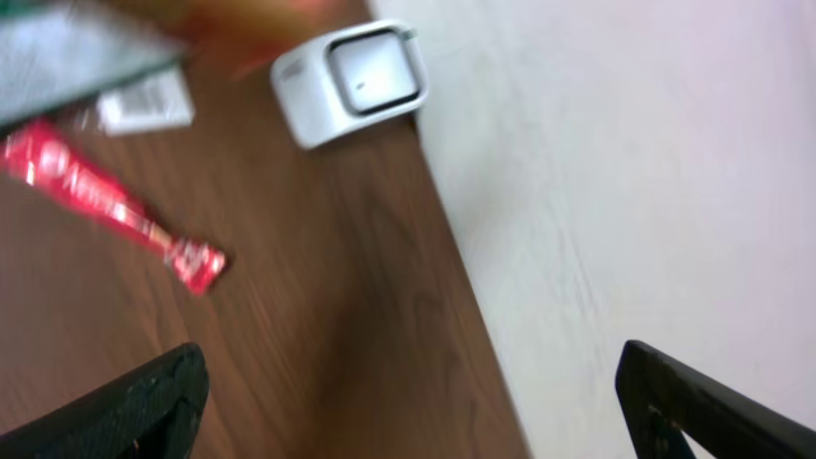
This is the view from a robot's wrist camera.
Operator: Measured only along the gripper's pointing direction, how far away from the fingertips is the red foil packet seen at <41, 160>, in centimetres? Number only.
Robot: 19.5
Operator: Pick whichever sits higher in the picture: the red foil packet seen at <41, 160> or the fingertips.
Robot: the red foil packet seen at <41, 160>
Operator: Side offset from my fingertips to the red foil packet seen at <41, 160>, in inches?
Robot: left: 9.6
